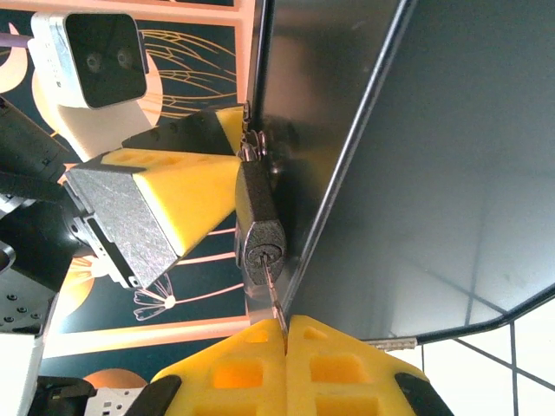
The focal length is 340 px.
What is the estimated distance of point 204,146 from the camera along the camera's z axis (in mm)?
220

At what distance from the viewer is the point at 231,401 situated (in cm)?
5.8

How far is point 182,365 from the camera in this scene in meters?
0.07

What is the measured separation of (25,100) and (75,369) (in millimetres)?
554

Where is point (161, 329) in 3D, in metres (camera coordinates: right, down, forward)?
(-0.249, 0.255, 0.735)

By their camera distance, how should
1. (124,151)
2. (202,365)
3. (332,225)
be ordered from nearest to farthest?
(202,365) → (332,225) → (124,151)

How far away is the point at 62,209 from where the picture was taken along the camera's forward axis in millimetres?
219

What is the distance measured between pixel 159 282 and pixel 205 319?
13.0cm

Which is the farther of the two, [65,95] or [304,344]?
[65,95]

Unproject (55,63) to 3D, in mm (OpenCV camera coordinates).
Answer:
(-103, -69, 158)

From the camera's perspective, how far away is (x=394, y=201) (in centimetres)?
8.9

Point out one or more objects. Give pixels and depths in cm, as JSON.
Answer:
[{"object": "small grey metal padlock", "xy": [258, 227], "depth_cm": 9.6}]

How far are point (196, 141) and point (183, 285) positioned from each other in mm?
588

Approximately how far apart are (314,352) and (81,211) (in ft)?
0.42

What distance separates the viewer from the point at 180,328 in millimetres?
744

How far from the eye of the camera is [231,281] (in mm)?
769

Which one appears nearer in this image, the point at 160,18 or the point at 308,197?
the point at 308,197

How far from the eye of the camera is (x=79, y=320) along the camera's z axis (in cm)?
70.0
